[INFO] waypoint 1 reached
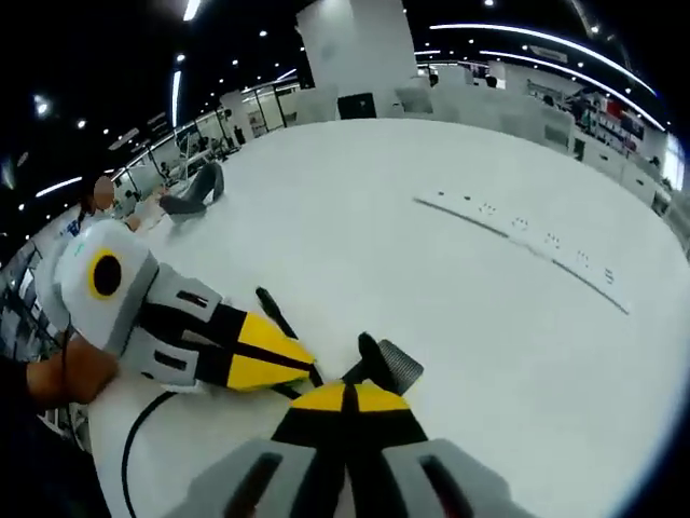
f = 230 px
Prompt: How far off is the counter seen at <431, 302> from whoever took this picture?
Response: The counter seen at <431, 302> appears at a camera distance of 16.1cm.

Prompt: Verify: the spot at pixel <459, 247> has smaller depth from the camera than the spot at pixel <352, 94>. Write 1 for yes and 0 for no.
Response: 1

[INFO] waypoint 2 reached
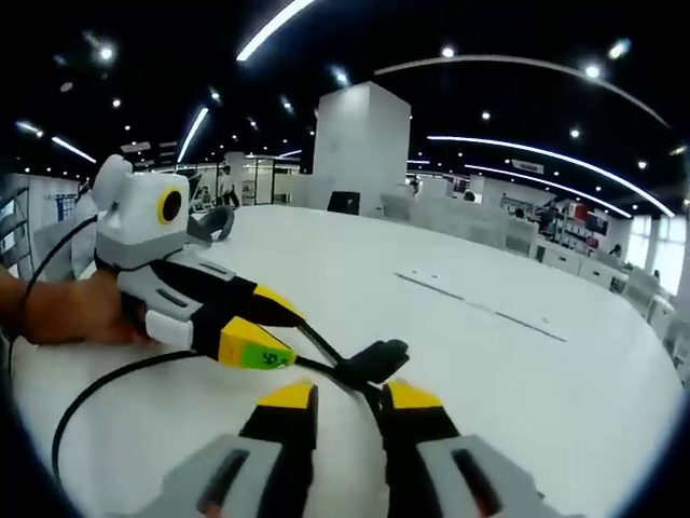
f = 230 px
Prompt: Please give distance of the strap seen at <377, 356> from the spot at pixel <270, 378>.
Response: The direct distance between the strap seen at <377, 356> and the spot at pixel <270, 378> works out to 8.8cm.

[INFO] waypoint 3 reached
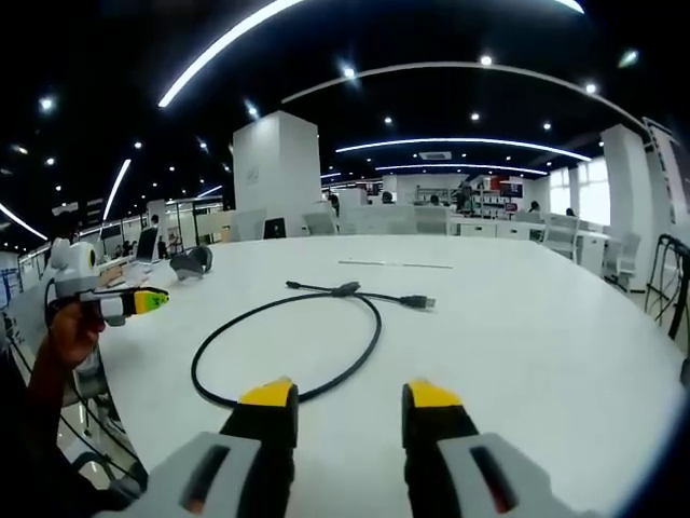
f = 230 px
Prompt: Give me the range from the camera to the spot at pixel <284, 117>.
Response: Measured from the camera, the spot at pixel <284, 117> is 258.3cm away.

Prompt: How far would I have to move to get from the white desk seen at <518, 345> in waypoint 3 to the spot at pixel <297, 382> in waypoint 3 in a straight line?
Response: Measured point to point, the white desk seen at <518, 345> in waypoint 3 and the spot at pixel <297, 382> in waypoint 3 are 23.2cm apart.

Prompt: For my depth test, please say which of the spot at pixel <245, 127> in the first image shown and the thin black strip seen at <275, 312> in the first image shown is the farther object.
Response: For the spot at pixel <245, 127> in the first image shown versus the thin black strip seen at <275, 312> in the first image shown, the deeper object is the spot at pixel <245, 127> in the first image shown.

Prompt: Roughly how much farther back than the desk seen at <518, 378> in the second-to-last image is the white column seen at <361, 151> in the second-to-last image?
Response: Subtracting the depth of the desk seen at <518, 378> in the second-to-last image from that of the white column seen at <361, 151> in the second-to-last image gives 243.0cm.

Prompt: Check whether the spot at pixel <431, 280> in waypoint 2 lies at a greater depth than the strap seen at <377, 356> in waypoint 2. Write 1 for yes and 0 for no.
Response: 1

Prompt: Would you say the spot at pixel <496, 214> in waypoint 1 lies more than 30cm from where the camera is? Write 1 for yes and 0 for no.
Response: 0

